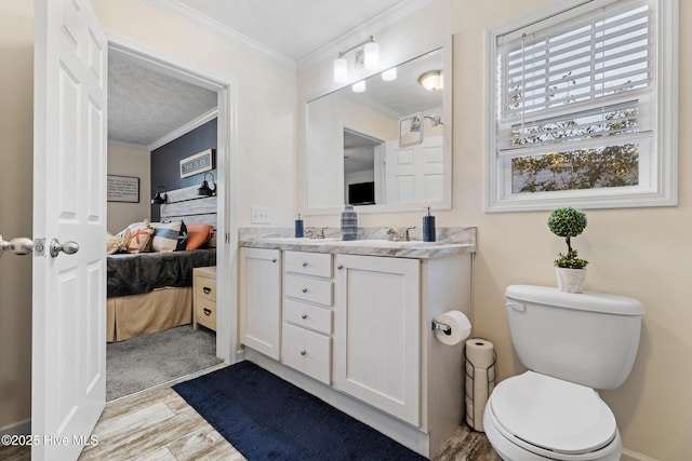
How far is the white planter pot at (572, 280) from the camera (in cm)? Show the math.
Endpoints: (555, 274), (586, 274)
Actual span ≈ 12.0 cm
Apparent span = 586 - 555 = 31 px
Focal length ≈ 320 px
Distance = focal length * actual span / apparent span = 320 * 12.0 / 31 = 123.9 cm
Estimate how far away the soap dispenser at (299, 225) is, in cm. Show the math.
Endpoints: (299, 213), (299, 238)
Actual span ≈ 18.4 cm
Apparent span = 238 - 213 = 25 px
Distance = focal length * actual span / apparent span = 320 * 18.4 / 25 = 235.5 cm
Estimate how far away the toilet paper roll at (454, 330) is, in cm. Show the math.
Endpoints: (432, 327), (471, 327)
Actual span ≈ 15.6 cm
Apparent span = 471 - 432 = 39 px
Distance = focal length * actual span / apparent span = 320 * 15.6 / 39 = 128.0 cm
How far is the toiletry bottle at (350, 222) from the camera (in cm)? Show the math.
Endpoints: (349, 205), (349, 240)
Actual span ≈ 22.2 cm
Apparent span = 240 - 205 = 35 px
Distance = focal length * actual span / apparent span = 320 * 22.2 / 35 = 203.0 cm
